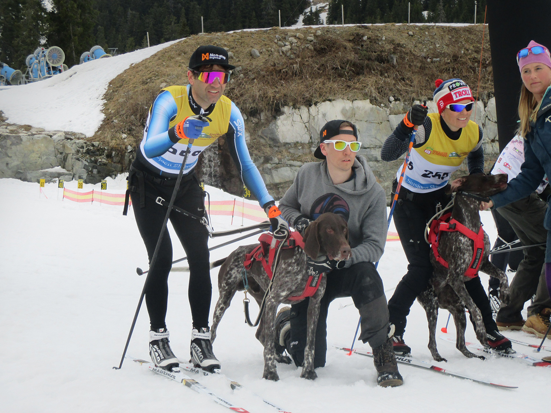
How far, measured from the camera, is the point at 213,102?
3.28m

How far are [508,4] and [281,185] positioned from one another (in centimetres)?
1224

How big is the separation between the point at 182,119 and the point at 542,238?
3.28m

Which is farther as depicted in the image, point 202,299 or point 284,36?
point 284,36

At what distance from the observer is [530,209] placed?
4.11 metres

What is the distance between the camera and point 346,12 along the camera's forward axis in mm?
40025

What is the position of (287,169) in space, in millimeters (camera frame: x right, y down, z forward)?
(421, -1342, 16917)

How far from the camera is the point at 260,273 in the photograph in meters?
3.37

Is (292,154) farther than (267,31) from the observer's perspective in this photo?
No

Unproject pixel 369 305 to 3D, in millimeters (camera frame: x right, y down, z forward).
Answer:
(582, 617, 2909)

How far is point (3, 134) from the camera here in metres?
16.1

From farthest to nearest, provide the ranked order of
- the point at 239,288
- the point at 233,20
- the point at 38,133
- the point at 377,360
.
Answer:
the point at 233,20 > the point at 38,133 > the point at 239,288 > the point at 377,360

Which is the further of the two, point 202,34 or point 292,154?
point 202,34

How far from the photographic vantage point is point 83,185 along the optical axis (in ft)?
50.1

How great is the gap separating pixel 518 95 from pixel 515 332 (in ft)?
9.04

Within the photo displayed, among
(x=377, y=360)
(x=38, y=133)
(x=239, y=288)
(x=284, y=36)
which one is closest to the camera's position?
(x=377, y=360)

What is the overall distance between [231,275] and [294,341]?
0.67 m

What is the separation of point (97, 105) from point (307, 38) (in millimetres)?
9344

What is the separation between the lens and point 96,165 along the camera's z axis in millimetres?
15919

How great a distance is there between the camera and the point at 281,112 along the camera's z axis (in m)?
17.5

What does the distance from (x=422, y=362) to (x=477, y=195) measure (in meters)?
1.32

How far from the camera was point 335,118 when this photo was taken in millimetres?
16580

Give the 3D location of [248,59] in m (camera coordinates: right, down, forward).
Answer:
(-1.11, -6.15, 19.70)
